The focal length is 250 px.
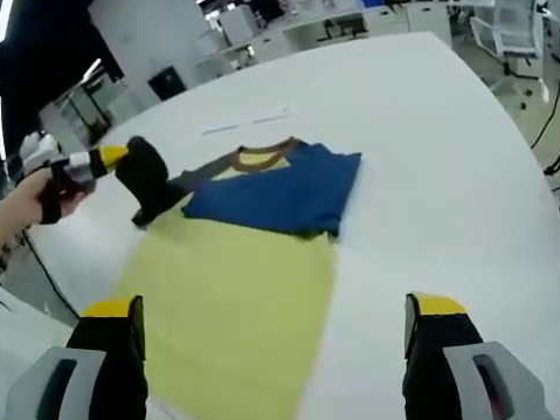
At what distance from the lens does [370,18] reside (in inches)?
61.02

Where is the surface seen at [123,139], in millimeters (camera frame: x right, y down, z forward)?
(-877, -377, 1148)

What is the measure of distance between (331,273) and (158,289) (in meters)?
0.251

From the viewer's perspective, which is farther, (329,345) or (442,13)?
(442,13)

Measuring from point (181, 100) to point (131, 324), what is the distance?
1323mm

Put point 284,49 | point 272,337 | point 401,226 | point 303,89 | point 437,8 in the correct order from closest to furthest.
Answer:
point 272,337 < point 401,226 < point 303,89 < point 437,8 < point 284,49

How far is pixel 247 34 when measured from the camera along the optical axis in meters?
2.062

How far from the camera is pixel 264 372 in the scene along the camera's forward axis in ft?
0.670

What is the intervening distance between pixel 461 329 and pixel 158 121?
1265 millimetres

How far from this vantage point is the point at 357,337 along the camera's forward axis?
199 millimetres

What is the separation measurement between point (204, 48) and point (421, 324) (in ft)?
9.841

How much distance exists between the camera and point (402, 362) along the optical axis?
16.5cm

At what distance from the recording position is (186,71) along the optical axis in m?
2.645

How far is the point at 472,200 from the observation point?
0.752 ft

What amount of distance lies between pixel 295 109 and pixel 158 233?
0.401 m

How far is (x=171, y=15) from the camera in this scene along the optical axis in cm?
231.0

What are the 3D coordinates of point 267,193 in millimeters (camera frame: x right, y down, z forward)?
(-19, -24, 371)

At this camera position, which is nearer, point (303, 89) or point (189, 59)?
point (303, 89)

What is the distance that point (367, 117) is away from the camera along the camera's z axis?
0.416 m

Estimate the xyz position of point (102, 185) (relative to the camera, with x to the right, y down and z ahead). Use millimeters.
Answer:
(-693, -82, 786)

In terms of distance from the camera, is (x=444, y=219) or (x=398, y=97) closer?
(x=444, y=219)

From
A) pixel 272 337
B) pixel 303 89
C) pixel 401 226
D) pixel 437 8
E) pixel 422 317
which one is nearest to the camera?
pixel 422 317

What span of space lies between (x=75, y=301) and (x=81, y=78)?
5190 mm
